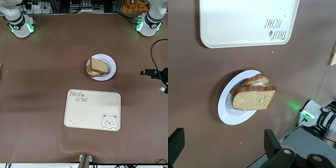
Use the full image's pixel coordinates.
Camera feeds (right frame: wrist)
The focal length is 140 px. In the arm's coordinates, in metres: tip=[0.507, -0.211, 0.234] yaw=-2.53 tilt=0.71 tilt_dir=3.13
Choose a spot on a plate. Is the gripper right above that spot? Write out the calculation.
Plate: at (225, 112)
Where the gripper would land: (174, 75)
Offset right in the picture ≈ 0.130 m
Offset up in the picture ≈ -0.165 m
Picture right, in the arm's axes = (cos(yaw), sin(yaw)) = (cos(-2.53), sin(-2.53)) = (-0.819, -0.574)
Picture up, in the arm's axes = (-sin(yaw), cos(yaw)) = (0.574, -0.819)
Move = offset right * picture right + offset up * picture up = 0.130 * (-0.819, -0.574) + (-0.165) * (0.574, -0.819) = (-0.201, 0.061) m
New position = tip + move = (0.507, -0.211) + (-0.201, 0.061) = (0.306, -0.150) m
Length of the move = sqrt((-0.201)^2 + 0.061^2) = 0.210 m
Lined up (within 0.02 m)? 0.210 >= 0.02, so no
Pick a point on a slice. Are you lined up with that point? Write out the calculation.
Slice: at (254, 99)
Where the gripper would land: (174, 75)
Offset right in the picture ≈ 0.223 m
Offset up in the picture ≈ -0.126 m
Picture right, in the arm's axes = (cos(yaw), sin(yaw)) = (cos(-2.53), sin(-2.53)) = (-0.819, -0.574)
Picture up, in the arm's axes = (-sin(yaw), cos(yaw)) = (0.574, -0.819)
Move = offset right * picture right + offset up * picture up = 0.223 * (-0.819, -0.574) + (-0.126) * (0.574, -0.819) = (-0.255, -0.025) m
New position = tip + move = (0.507, -0.211) + (-0.255, -0.025) = (0.252, -0.236) m
Length of the move = sqrt((-0.255)^2 + (-0.025)^2) = 0.256 m
Lined up (within 0.02 m)? 0.256 >= 0.02, so no
